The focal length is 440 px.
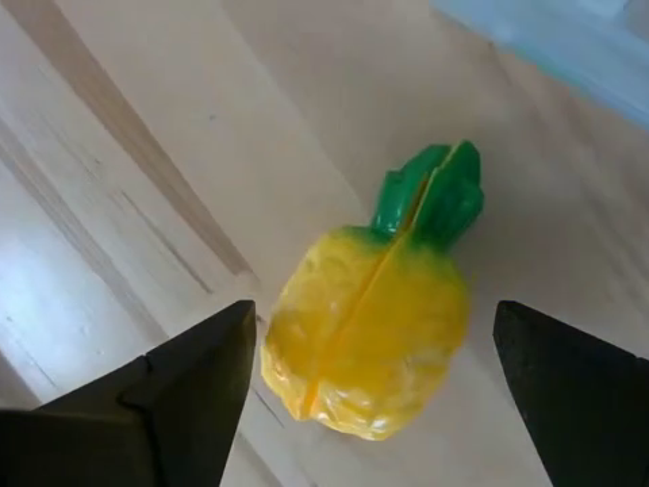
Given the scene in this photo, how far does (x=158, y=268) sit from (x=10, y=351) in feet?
0.277

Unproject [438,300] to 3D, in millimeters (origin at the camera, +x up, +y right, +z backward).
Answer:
(-13, 26, -98)

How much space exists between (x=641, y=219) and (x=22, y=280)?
0.215 metres

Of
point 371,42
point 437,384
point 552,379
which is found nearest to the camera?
point 552,379

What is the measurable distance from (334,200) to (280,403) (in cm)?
7.7

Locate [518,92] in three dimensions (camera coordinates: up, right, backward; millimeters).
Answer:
(41, 53, -116)

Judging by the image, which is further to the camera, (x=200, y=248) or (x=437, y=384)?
(x=200, y=248)

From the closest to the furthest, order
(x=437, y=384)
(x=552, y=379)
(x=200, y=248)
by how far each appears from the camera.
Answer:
(x=552, y=379) < (x=437, y=384) < (x=200, y=248)

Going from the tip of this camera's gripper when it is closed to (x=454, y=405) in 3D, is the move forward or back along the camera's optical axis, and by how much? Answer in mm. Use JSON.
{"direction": "forward", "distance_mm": 32}

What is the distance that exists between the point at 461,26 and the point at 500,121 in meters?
0.027

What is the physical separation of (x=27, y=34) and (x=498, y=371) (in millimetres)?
190

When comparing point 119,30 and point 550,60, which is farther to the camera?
point 119,30

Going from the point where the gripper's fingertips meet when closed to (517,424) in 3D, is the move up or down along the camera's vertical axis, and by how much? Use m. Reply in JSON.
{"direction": "down", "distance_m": 0.038}

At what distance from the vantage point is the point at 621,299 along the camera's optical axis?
12.1 centimetres

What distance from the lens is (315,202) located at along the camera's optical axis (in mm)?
138

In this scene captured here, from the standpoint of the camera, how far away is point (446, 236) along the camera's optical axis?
0.357ft

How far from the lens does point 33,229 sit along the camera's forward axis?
0.169 m

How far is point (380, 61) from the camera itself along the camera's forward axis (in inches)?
4.87

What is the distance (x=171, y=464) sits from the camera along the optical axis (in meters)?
0.065

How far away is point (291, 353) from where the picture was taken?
0.101 m

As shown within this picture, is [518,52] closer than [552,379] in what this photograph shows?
No

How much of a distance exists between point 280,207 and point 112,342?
8.9 centimetres

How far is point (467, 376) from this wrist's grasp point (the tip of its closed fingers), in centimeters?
4.8

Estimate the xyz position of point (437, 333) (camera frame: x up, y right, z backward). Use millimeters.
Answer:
(-20, 26, -98)

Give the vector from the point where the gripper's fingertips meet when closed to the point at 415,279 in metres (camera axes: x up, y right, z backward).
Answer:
(0.012, 0.005, 0.011)

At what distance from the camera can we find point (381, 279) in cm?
9.7

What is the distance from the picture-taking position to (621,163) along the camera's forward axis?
113mm
